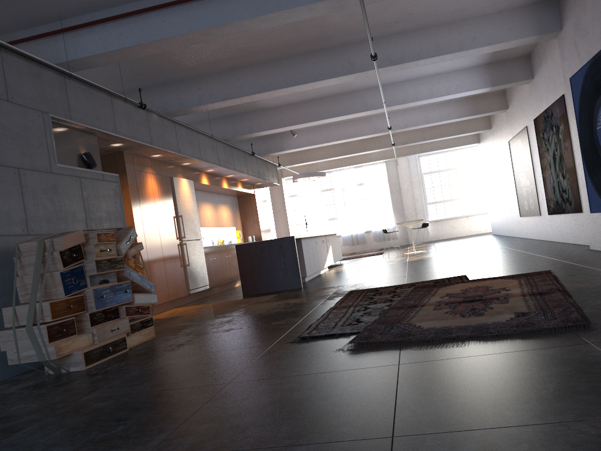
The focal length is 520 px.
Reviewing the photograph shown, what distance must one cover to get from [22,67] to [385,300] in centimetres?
474

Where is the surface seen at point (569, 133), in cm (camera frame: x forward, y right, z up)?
(916, 435, 182)

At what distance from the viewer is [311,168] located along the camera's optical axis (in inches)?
809

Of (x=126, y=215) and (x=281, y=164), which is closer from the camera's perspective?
(x=126, y=215)

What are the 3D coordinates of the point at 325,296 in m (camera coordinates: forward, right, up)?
(7.45, 0.04, -0.86)

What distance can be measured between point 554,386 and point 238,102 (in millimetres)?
7994

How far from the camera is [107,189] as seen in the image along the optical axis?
6878mm

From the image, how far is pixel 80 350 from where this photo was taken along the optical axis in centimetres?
473

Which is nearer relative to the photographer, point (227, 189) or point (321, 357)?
point (321, 357)

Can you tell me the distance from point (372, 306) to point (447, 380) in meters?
2.83

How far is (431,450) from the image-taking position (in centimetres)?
191

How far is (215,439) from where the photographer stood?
93.5 inches

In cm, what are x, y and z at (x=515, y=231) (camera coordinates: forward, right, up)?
(1542, 571, 15)

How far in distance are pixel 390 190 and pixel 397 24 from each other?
14.9 m

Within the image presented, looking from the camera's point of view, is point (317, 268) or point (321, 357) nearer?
point (321, 357)

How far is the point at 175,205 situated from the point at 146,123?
6.81ft

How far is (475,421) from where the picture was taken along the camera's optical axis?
6.95 ft

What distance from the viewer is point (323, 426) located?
7.63 ft

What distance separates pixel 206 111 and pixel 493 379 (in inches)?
395

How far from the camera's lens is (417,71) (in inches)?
426

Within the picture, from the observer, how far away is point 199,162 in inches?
409

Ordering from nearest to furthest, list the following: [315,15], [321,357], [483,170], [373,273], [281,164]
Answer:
1. [321,357]
2. [315,15]
3. [373,273]
4. [281,164]
5. [483,170]

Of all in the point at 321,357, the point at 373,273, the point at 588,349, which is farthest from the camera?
the point at 373,273
